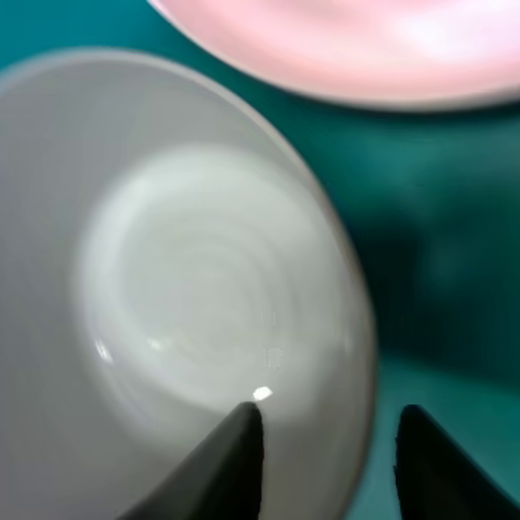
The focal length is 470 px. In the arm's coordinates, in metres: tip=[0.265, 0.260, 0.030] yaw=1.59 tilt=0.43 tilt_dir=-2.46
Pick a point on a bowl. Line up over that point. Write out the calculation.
Bowl: at (130, 289)
Where the gripper would land: (360, 377)
Offset right in the image ≈ -0.071 m
Offset up in the image ≈ 0.020 m
Image right, in the arm's axes = (cos(yaw), sin(yaw)) = (cos(1.59), sin(1.59)) = (-0.019, 1.000)
Image up, in the arm's axes = (-sin(yaw), cos(yaw)) = (-1.000, -0.019)
Move = offset right · image right + offset up · image up = -0.071 · (-0.019, 1.000) + 0.020 · (-1.000, -0.019) = (-0.019, -0.071) m
New position = tip + move = (0.265, 0.260) + (-0.019, -0.071) = (0.246, 0.189) m
Distance to move = √((-0.019)² + (-0.071)²) = 0.073 m
Already lined up (within 0.02 m)? 0.073 ≥ 0.02, so no
